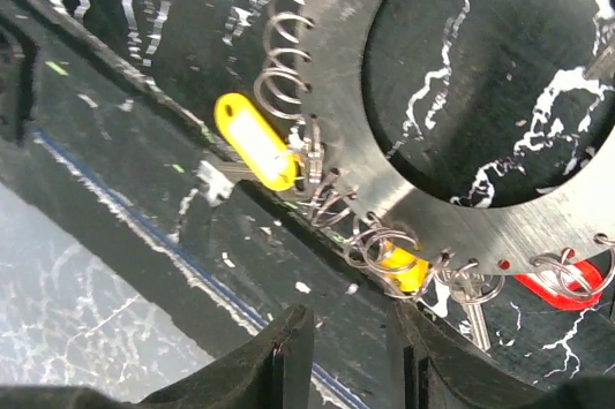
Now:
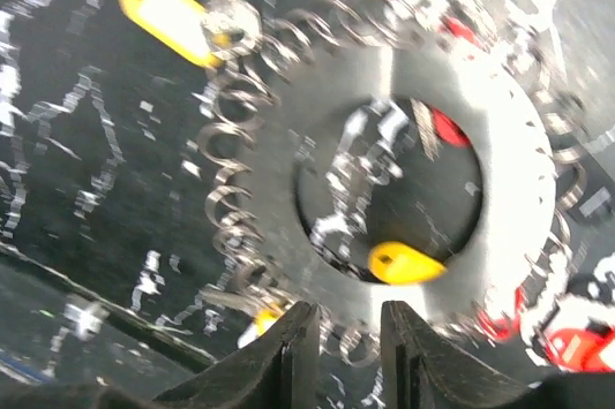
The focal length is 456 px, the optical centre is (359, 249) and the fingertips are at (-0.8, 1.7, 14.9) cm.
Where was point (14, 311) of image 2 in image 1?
[147, 162]
